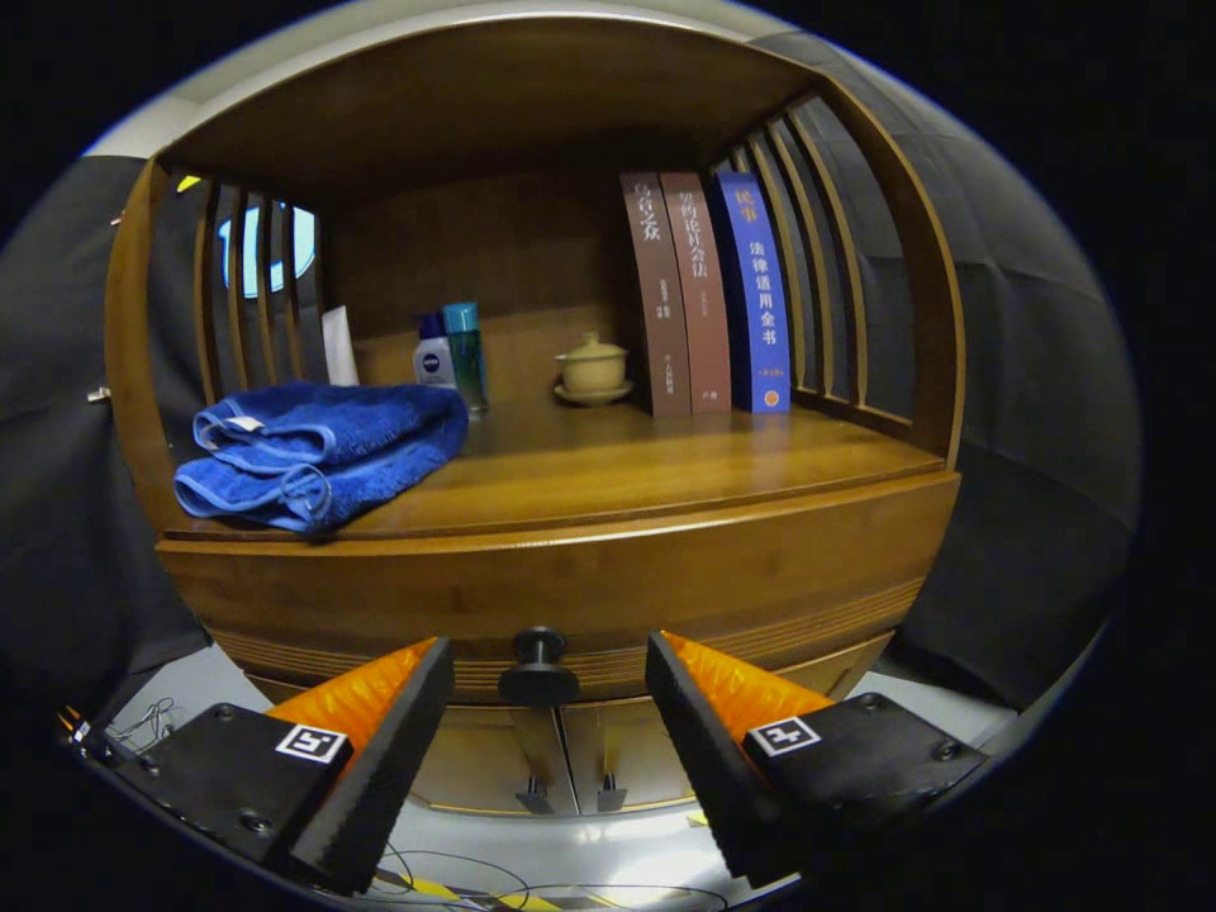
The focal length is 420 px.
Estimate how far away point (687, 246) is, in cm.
29.5
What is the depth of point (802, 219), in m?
0.250
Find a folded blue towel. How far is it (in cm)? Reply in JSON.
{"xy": [316, 452], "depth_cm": 20.6}
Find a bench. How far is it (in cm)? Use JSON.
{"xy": [640, 461], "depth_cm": 24.4}
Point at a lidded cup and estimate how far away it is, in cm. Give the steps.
Location: (593, 366)
Endpoints: (559, 369), (625, 369)
Size in the image = 625 − 559 = 66 px
Physical size ≈ 6.7 cm
Depth = focal length × physical size ÷ size in the image = 420 × 6.7 ÷ 66 = 42.6 cm
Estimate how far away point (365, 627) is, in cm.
19.2
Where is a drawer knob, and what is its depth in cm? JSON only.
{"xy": [538, 664], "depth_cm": 16.8}
